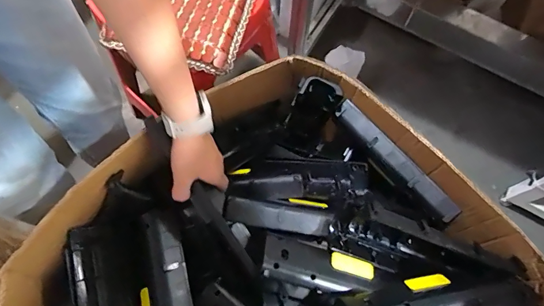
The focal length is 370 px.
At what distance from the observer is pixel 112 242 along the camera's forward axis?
20.70 inches

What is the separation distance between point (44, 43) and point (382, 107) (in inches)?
18.62

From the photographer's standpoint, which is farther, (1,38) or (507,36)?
(507,36)

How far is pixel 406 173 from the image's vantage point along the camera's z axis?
0.574m

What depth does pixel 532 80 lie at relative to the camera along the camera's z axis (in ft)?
3.512

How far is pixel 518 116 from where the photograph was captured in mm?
1102

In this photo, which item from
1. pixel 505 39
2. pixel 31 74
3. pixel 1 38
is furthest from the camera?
pixel 505 39

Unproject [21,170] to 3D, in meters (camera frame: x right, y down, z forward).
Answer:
(-0.357, 0.025, 0.545)

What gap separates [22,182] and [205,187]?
11.57 inches

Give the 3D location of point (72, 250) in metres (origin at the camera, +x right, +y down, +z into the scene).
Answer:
(-0.275, 0.135, 0.527)

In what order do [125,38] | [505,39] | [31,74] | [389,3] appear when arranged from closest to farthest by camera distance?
[125,38]
[31,74]
[505,39]
[389,3]

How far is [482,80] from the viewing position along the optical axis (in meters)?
1.181

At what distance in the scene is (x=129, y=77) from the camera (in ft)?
3.420

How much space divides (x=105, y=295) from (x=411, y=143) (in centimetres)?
47.7

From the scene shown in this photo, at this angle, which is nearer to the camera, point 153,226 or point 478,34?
point 153,226

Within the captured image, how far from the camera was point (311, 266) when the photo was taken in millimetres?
480

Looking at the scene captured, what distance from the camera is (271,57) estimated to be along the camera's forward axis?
81.7cm

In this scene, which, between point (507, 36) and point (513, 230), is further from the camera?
point (507, 36)

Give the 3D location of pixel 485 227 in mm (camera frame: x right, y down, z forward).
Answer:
(303, 105, 524)

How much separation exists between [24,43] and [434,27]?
3.434ft

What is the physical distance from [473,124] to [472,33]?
0.959 ft

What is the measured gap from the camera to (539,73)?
3.436ft

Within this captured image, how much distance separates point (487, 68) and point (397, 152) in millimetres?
786
